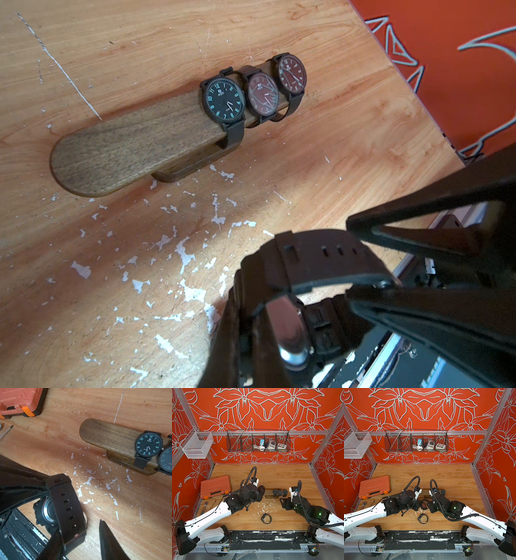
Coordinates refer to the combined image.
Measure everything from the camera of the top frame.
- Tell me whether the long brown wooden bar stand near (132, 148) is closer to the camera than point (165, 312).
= yes
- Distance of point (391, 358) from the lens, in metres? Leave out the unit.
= 0.300
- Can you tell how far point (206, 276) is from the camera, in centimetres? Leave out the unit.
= 24.0
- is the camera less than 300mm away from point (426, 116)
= no
